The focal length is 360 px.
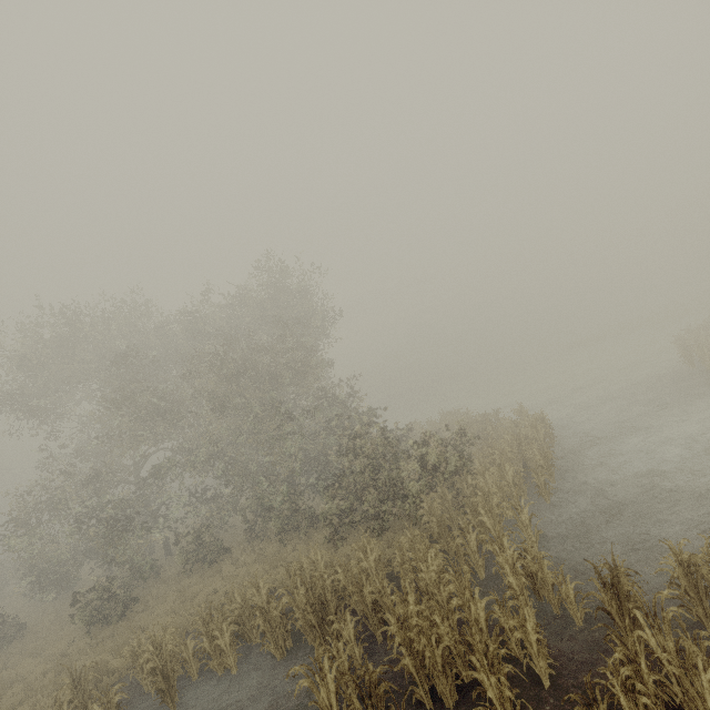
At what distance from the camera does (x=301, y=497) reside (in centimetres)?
1905

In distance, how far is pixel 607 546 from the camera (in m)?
9.98

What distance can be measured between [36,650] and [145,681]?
39.4 feet

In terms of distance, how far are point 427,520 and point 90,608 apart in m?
15.2

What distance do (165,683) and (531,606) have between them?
1001 centimetres

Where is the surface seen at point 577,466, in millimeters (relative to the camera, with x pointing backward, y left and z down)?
(-15602, -9775, 4900)

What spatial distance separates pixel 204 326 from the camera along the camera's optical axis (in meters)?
22.3

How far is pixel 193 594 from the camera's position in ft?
51.9

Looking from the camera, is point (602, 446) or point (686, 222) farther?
point (686, 222)

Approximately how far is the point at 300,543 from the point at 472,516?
30.6ft

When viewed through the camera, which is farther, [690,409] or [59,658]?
[690,409]

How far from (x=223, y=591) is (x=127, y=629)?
3.90 meters

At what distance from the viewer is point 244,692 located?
9.50 metres

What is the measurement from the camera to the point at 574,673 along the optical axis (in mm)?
6801

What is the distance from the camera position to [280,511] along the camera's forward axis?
735 inches

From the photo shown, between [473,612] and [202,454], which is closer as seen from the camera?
[473,612]

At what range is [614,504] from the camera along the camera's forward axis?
1186 cm

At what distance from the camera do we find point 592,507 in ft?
39.7

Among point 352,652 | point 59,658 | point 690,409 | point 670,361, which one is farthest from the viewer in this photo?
point 670,361

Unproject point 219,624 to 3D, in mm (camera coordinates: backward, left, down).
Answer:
(-10883, 4166, 8247)

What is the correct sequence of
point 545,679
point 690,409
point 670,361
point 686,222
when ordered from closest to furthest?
1. point 545,679
2. point 690,409
3. point 670,361
4. point 686,222
